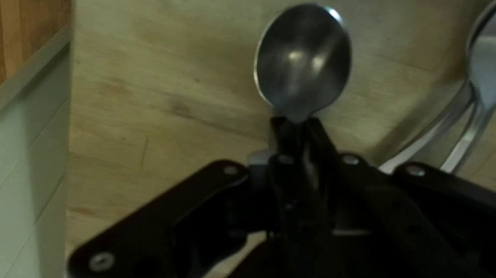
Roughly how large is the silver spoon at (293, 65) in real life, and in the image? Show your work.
True span ~ 3.9 cm
Edges: (257, 87), (347, 33)
Span in the image = sqrt((347 - 257)**2 + (87 - 33)**2) = 105 px
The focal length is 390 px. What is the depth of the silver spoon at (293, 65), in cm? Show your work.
Depth = focal length * true span / span in the image = 390 * 3.9 / 105 = 14.5 cm
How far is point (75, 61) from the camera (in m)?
0.16
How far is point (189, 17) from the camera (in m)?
0.15
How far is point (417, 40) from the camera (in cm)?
14.3
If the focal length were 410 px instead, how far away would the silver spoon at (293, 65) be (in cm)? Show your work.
Depth = focal length * true span / span in the image = 410 * 3.9 / 105 = 15.2 cm
